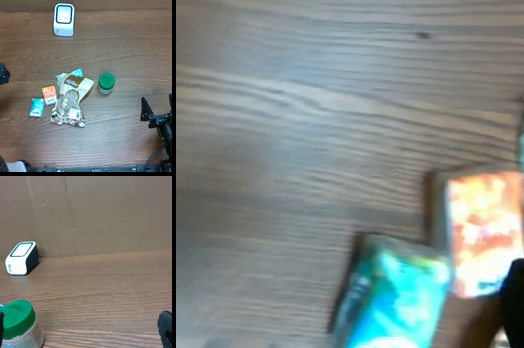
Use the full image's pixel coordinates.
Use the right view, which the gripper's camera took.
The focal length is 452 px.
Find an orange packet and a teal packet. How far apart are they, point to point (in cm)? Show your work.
Orange packet: pixel (484, 232), depth: about 27.2 cm
Teal packet: pixel (395, 305), depth: about 25.6 cm
Offset across the image: about 6.9 cm
Depth offset = 27.2 - 25.6 = 1.6 cm
Straight-line distance = sqrt(offset across the image^2 + depth offset^2) = sqrt(6.9^2 + 1.6^2) = 7.1 cm
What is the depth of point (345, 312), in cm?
27.5
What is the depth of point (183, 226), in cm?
26.7
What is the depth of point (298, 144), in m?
0.276
